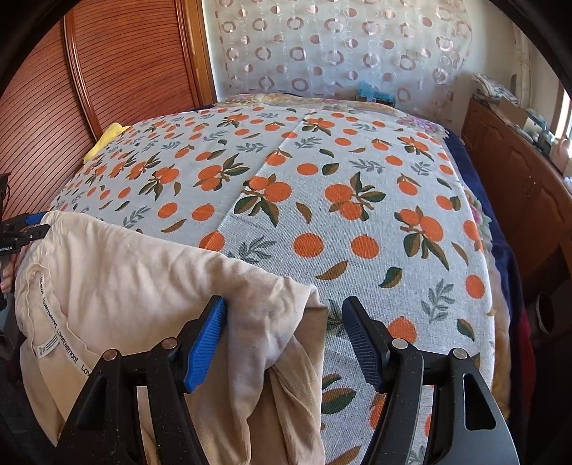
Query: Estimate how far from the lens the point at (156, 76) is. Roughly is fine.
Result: 29in
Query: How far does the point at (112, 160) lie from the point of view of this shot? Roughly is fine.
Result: 12in
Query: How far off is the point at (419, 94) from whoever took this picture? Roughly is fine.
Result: 51in
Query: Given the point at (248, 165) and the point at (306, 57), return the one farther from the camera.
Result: the point at (306, 57)
